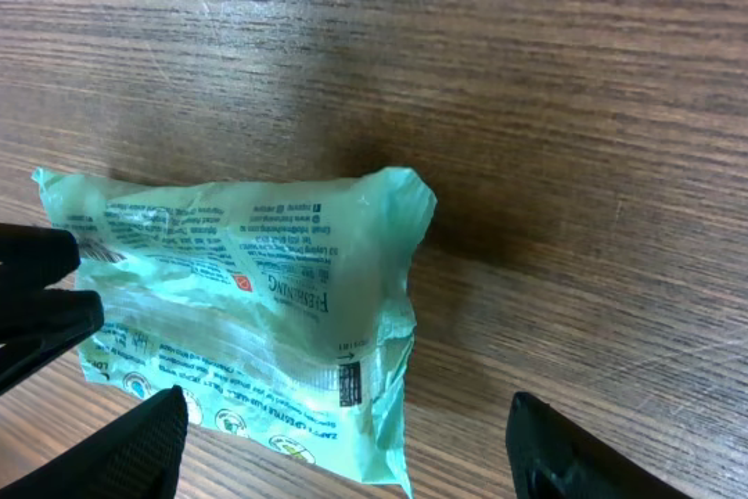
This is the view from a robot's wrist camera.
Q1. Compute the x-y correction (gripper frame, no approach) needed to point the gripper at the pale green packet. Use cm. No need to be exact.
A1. 2 centimeters left, 2 centimeters up.

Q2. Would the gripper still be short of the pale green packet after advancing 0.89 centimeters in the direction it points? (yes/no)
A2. Yes.

